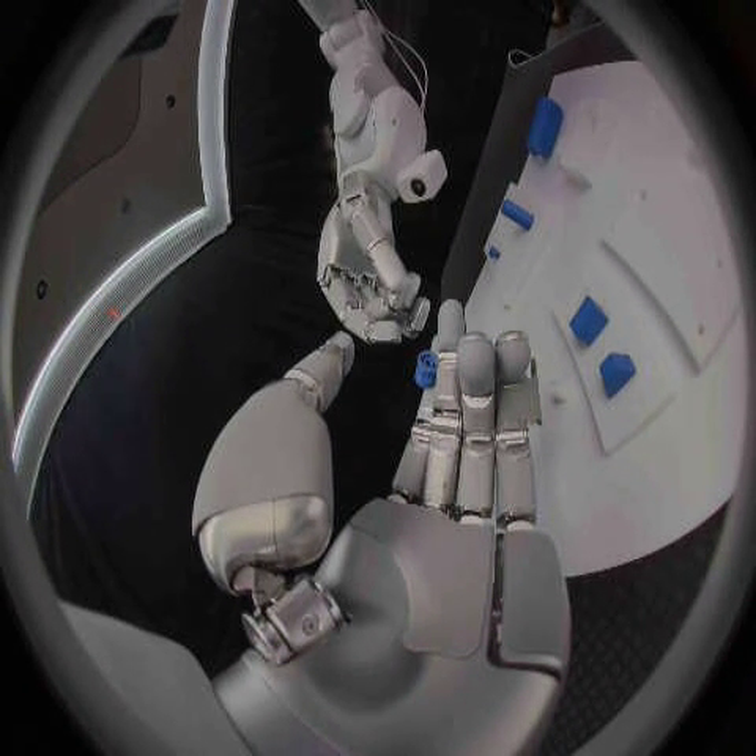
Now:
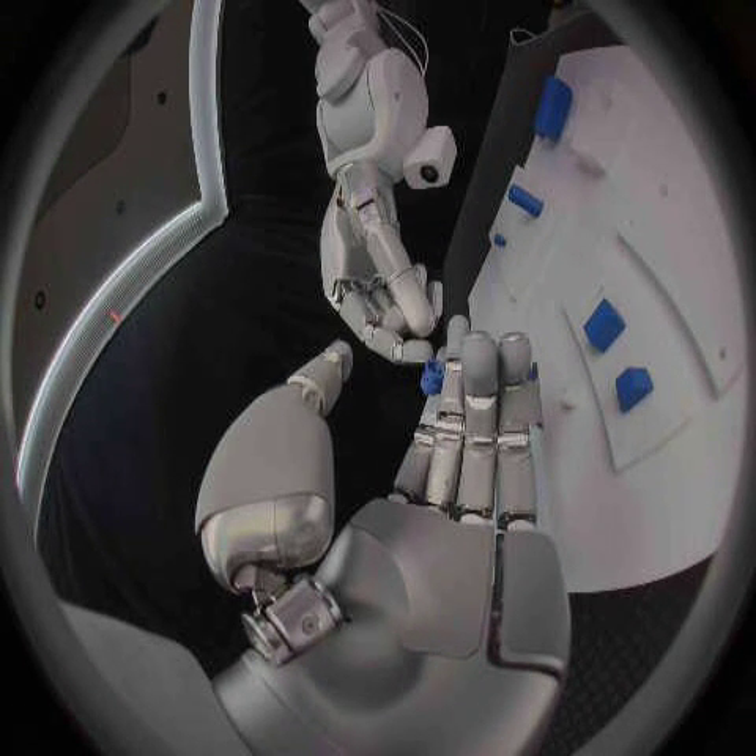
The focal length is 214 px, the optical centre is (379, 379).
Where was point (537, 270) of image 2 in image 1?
[529, 278]
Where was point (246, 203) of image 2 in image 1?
[249, 214]
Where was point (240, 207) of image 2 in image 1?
[242, 216]
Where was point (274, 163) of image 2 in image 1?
[278, 174]
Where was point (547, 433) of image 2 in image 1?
[544, 428]
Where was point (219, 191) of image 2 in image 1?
[223, 199]
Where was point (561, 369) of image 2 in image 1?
[551, 366]
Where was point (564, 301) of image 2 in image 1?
[553, 304]
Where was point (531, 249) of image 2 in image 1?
[523, 259]
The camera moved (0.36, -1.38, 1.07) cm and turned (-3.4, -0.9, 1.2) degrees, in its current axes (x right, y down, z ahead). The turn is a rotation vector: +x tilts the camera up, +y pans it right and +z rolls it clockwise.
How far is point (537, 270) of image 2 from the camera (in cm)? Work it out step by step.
Same point in image 1: (529, 278)
Lens distortion: too large to triangulate
Depth by eye ≈ 16.9 cm
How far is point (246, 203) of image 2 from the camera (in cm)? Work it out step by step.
Same point in image 1: (249, 214)
Lens distortion: too large to triangulate
Depth by eye ≈ 135.9 cm
